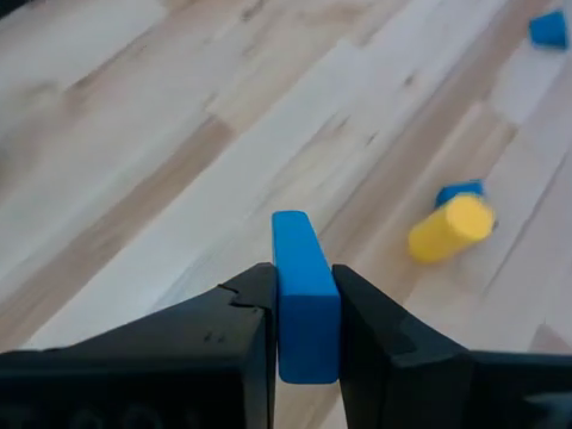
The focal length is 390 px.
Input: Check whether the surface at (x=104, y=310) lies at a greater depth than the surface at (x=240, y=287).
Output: Yes
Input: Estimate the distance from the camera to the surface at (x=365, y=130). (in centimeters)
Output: 33.0
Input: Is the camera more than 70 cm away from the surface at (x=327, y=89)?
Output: No
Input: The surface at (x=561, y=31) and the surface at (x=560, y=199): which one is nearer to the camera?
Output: surface at (x=560, y=199)
